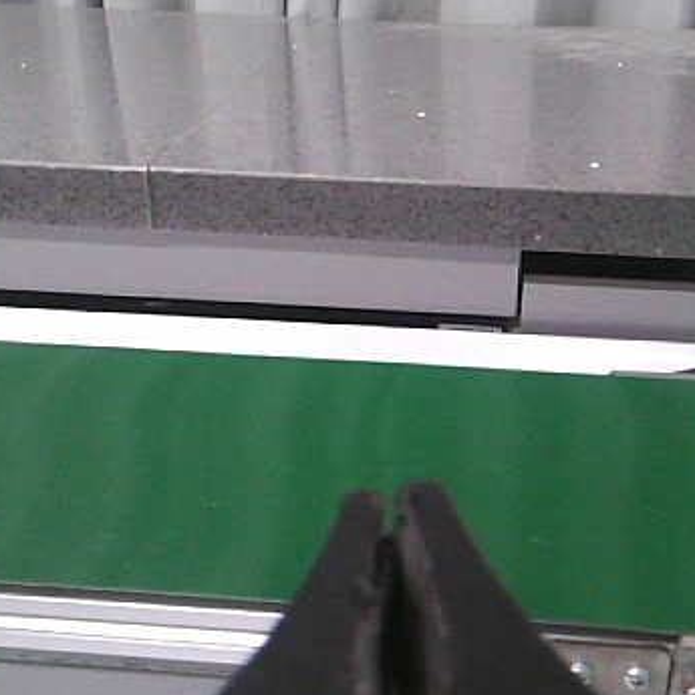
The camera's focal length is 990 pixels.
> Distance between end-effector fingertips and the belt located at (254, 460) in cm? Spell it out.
twenty-four centimetres
